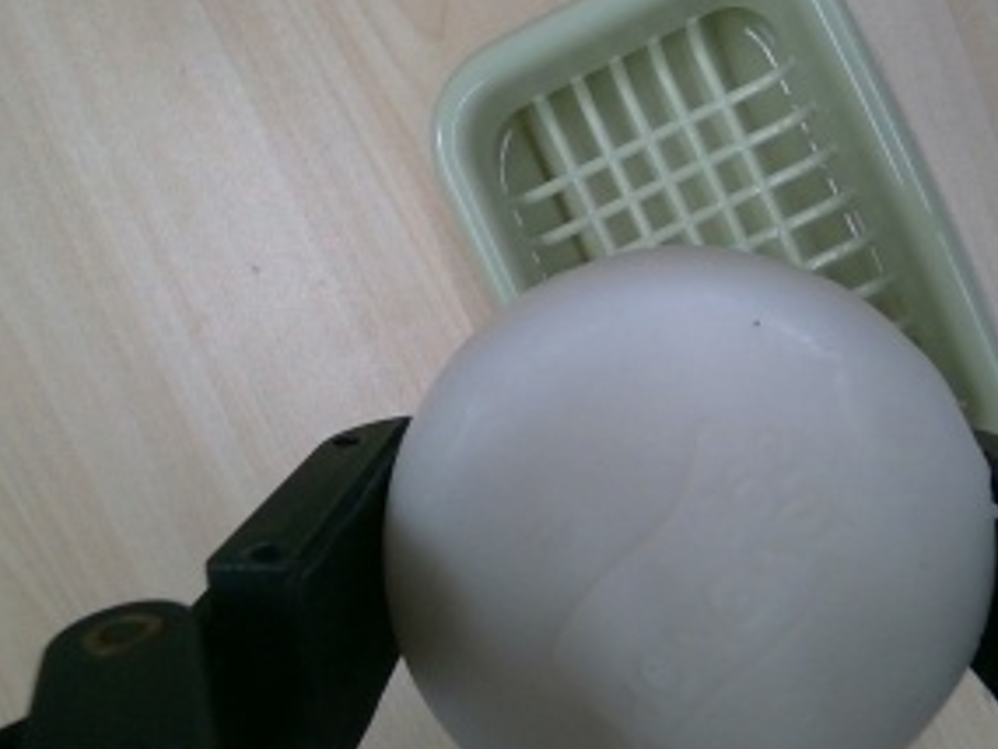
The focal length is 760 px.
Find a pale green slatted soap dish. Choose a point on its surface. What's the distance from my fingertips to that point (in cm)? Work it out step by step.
Where the fingertips would meet: pixel (654, 453), depth ≈ 11.2 cm
Pale green slatted soap dish: pixel (712, 148), depth ≈ 16.3 cm
Forward = object depth - fingertip depth = 16.3 - 11.2 = 5.1 cm
Right of the fingertips ≈ 1.7 cm
Down from the fingertips ≈ -6.2 cm
Straight-line distance = sqrt(forward^2 + right^2 + down^2) = sqrt(5.1^2 + 1.7^2 + (-6.2)^2) = 8.2 cm
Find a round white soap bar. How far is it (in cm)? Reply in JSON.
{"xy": [688, 530], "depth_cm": 7.0}
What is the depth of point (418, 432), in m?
0.078
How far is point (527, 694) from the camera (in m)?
0.075
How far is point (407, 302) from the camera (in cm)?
18.6
